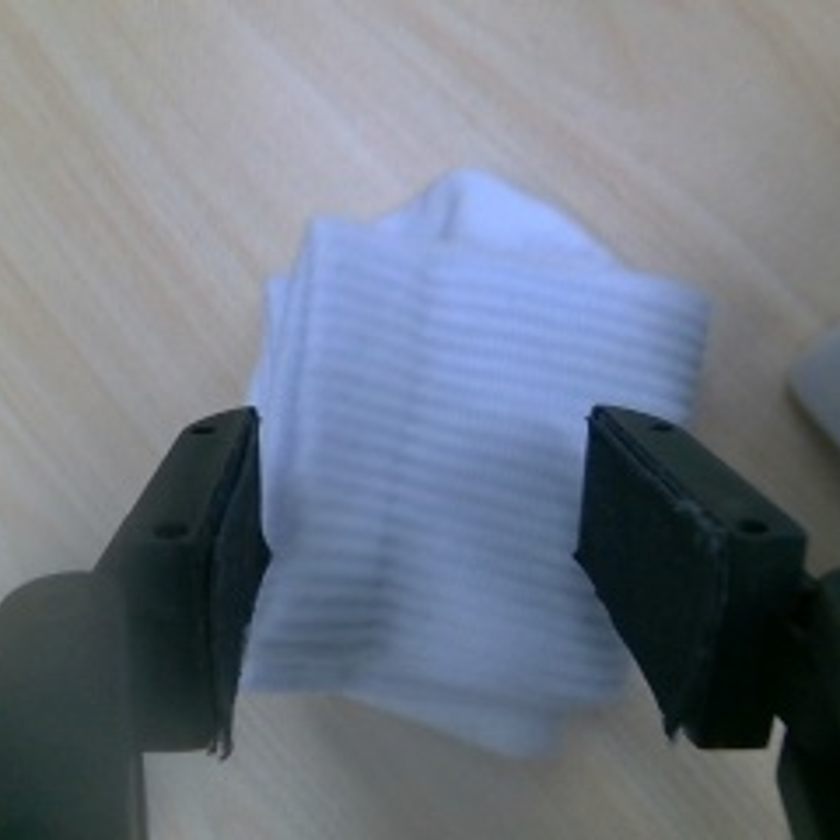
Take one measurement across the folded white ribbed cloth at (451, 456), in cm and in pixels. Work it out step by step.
True size ≈ 11.1 cm
Edges: (389, 711), (517, 191)
Size in pixels = √((517 − 389)² + (711 − 191)²) = 536 px
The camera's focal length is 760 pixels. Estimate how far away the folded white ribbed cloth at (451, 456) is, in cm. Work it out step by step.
Depth = focal length × true size ÷ size in pixels = 760 × 11.1 ÷ 536 = 15.7 cm
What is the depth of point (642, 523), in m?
0.087
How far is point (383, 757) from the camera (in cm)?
15.6
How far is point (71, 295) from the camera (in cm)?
18.0
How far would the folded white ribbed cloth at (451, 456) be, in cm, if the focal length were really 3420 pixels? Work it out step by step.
Depth = focal length × true size ÷ size in pixels = 3420 × 11.1 ÷ 536 = 70.8 cm
